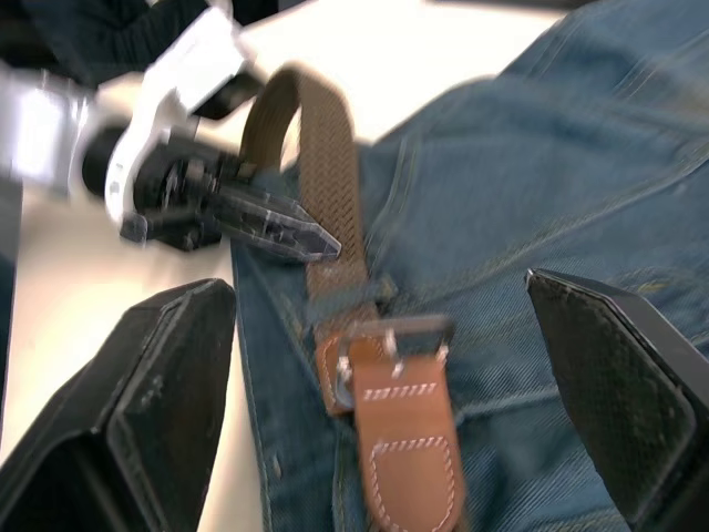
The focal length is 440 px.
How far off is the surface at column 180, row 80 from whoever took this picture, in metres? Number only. 0.206
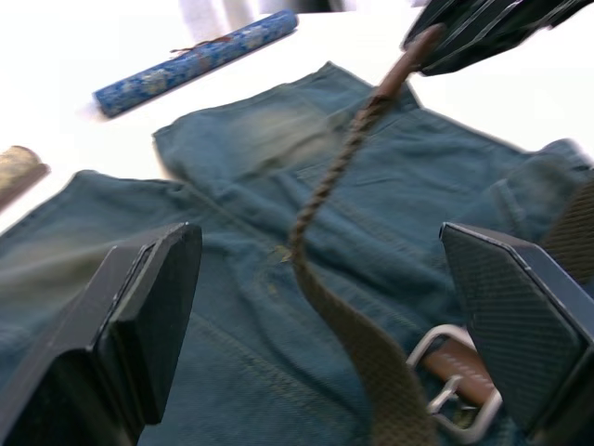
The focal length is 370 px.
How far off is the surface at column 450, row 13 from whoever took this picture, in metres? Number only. 0.127
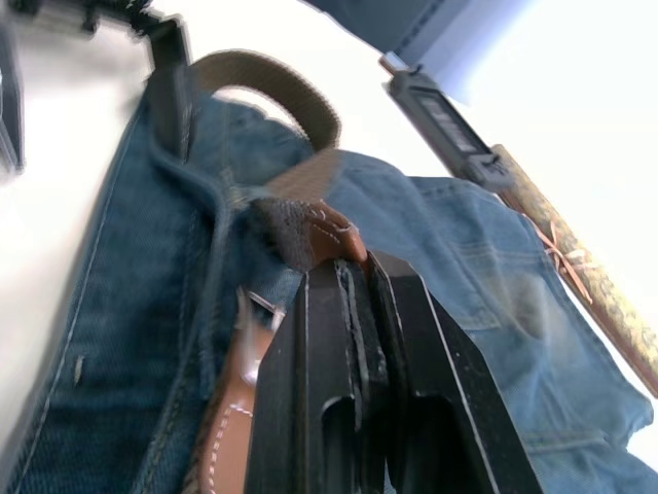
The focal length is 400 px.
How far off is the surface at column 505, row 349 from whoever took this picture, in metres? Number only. 0.298
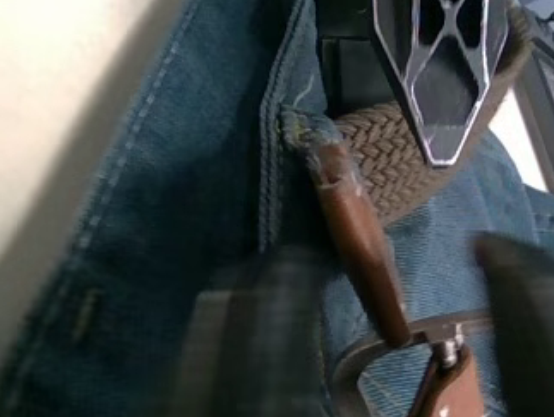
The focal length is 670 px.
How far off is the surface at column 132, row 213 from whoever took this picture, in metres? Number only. 0.117
